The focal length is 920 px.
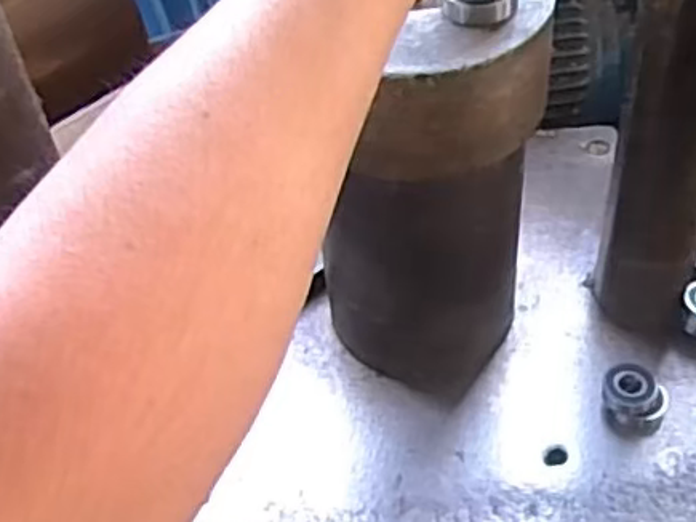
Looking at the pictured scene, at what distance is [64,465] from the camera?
21.8 centimetres

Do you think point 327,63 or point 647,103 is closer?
point 327,63

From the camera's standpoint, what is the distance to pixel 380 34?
320mm

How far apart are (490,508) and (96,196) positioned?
0.381 meters

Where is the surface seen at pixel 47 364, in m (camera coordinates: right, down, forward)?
(-0.072, 0.025, 0.222)

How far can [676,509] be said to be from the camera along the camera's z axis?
0.547 meters

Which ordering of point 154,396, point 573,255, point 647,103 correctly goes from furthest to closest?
point 573,255 > point 647,103 > point 154,396

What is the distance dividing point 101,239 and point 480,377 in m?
0.422

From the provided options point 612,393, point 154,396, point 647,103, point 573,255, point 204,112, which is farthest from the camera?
point 573,255

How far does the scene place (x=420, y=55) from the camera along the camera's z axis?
0.448m

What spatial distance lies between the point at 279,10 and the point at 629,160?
330 mm

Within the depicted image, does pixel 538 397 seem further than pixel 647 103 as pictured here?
Yes

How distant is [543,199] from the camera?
739 millimetres

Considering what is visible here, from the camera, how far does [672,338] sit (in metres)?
0.625

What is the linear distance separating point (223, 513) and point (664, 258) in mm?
318

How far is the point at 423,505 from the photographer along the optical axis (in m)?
0.562

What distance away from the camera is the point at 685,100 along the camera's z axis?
1.644ft

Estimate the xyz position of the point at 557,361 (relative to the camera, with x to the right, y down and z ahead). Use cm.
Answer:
(14.4, 6.9, 63.1)

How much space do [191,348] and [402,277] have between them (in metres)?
0.319

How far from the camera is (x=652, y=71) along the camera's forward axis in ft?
1.676

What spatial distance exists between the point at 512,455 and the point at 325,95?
0.360 metres

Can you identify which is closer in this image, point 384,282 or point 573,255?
point 384,282

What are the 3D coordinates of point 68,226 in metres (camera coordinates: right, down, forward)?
(-0.073, -0.009, 0.242)
